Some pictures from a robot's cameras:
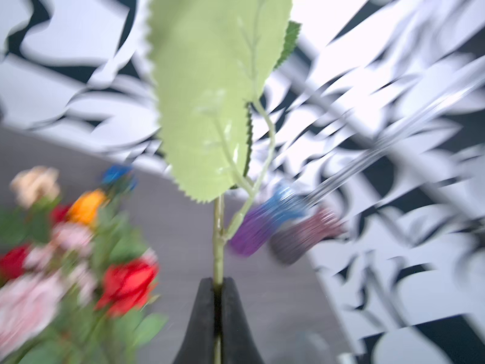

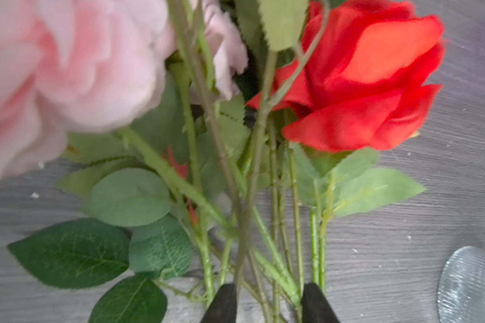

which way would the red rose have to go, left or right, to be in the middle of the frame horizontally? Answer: left
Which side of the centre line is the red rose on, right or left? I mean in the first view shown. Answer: left
